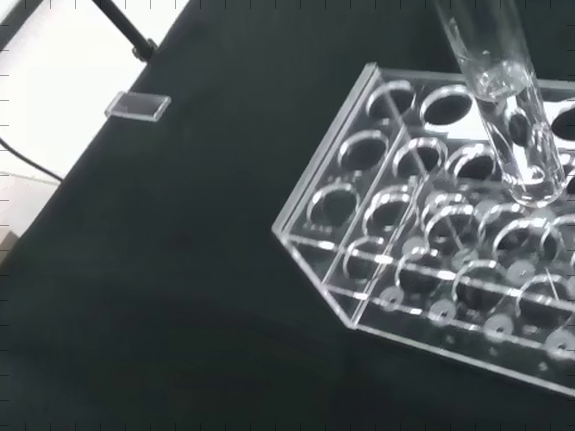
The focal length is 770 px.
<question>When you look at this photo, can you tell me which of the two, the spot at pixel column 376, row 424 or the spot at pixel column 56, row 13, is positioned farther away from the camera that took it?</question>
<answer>spot at pixel column 56, row 13</answer>
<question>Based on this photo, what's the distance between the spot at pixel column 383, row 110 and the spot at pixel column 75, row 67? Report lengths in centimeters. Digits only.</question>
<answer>181.8</answer>
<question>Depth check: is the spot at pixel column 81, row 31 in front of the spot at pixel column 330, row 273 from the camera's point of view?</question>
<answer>No.</answer>
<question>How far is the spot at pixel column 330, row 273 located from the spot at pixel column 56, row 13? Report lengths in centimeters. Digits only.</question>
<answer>211.1</answer>
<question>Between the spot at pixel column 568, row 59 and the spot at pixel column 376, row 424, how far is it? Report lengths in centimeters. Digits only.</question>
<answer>19.3</answer>
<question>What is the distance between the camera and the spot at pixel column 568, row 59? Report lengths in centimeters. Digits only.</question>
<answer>35.7</answer>
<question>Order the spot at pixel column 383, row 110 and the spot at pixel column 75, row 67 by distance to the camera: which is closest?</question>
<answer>spot at pixel column 383, row 110</answer>
